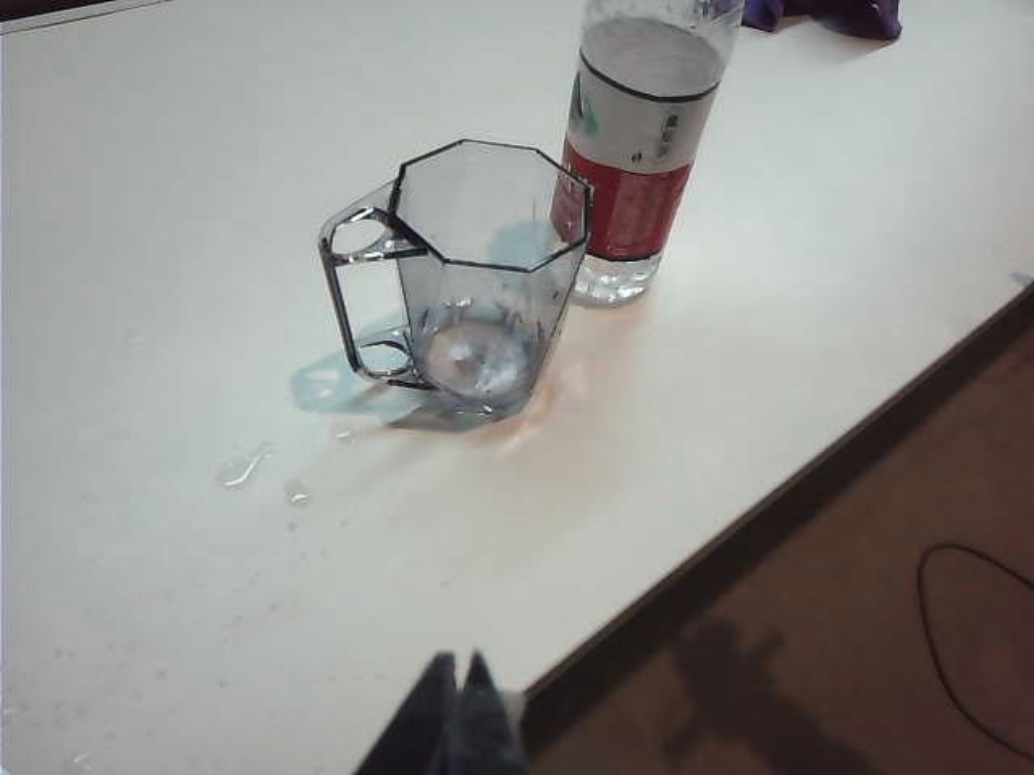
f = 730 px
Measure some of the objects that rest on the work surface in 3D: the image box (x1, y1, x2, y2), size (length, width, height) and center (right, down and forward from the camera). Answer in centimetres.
clear plastic mug: [318, 140, 590, 415], [10.3, 7.4, 10.4], [-2.7, -3.9, 32.3] cm

